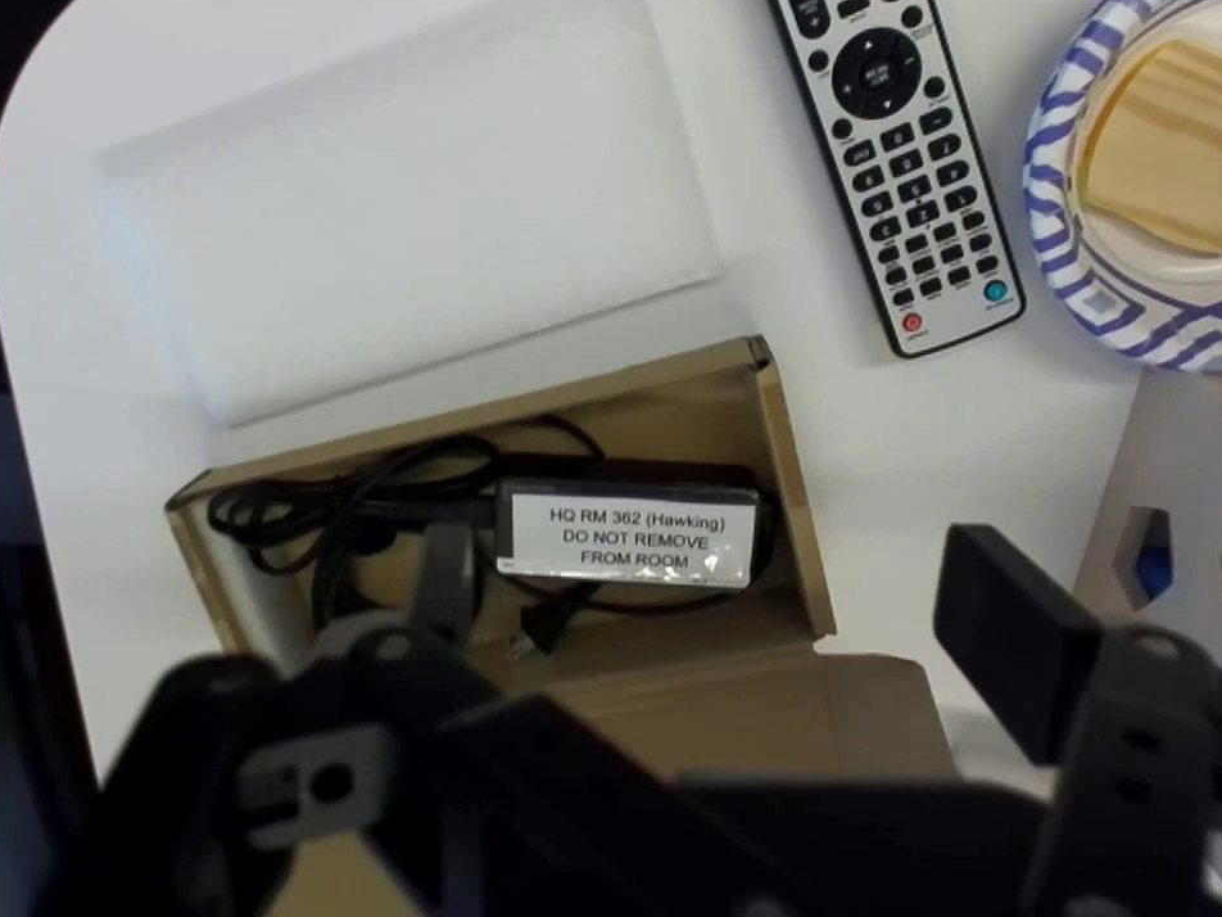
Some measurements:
> Suppose the picture is shown in a mirror. Does the remote control then appear on the left?
Yes.
> To keep the adapter from colliding with the remote control, which sideways direction in the image should it not be moved, left or right?
Right.
